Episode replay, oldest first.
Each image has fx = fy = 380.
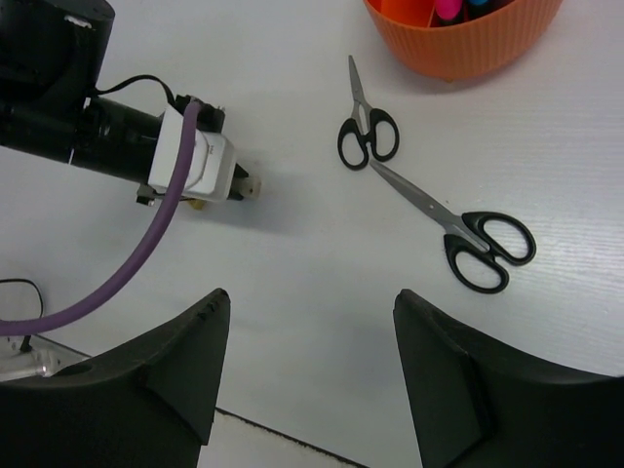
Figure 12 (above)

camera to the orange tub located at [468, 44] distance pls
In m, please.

0.258m

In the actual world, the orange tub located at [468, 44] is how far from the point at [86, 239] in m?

0.505m

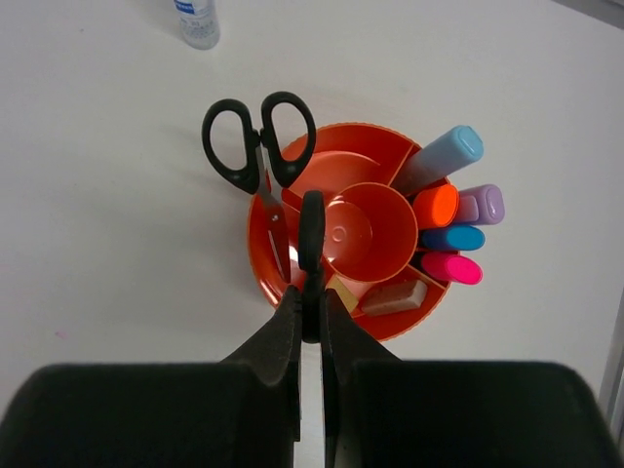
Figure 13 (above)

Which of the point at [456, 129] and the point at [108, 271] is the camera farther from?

the point at [108, 271]

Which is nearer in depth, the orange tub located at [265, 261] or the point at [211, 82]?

the orange tub located at [265, 261]

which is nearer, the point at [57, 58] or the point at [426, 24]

the point at [57, 58]

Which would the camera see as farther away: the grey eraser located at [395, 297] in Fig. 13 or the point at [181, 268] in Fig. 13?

the point at [181, 268] in Fig. 13

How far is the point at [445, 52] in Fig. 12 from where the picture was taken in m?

0.269m

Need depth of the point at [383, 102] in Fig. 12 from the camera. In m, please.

0.357m

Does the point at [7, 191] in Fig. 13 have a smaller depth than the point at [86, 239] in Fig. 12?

yes

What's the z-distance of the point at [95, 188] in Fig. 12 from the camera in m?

0.516m

